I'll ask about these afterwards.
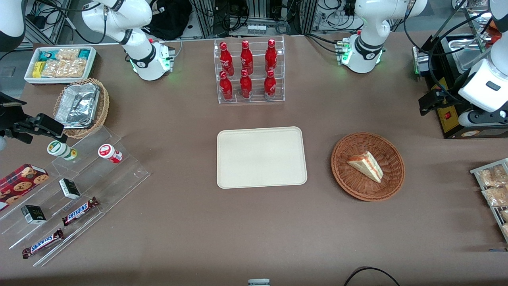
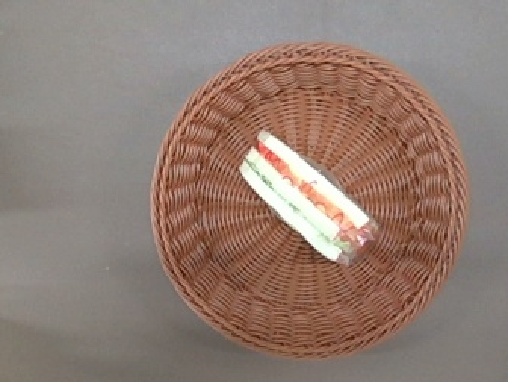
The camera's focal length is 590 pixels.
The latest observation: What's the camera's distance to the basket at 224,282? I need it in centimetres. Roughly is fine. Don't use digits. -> Sixty centimetres
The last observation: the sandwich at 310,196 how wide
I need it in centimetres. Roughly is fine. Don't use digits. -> Five centimetres
